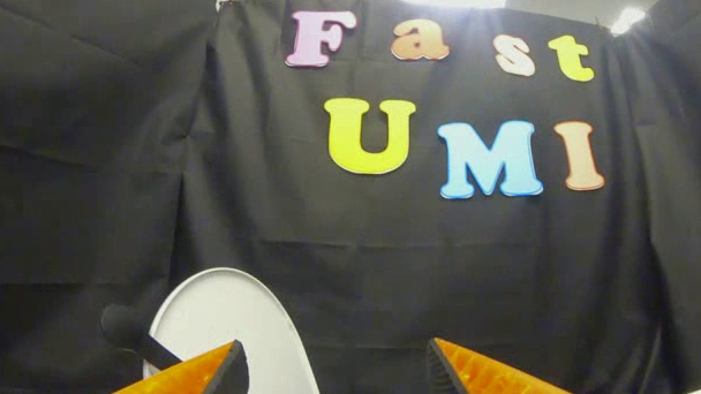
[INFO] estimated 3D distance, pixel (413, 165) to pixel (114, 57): 104.9 cm
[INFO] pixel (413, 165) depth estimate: 125.6 cm
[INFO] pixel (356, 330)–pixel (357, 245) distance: 29.7 cm
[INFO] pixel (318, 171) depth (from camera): 122.7 cm
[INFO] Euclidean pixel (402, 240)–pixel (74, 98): 107.4 cm
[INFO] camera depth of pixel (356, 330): 106.2 cm
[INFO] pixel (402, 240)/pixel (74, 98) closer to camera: pixel (74, 98)
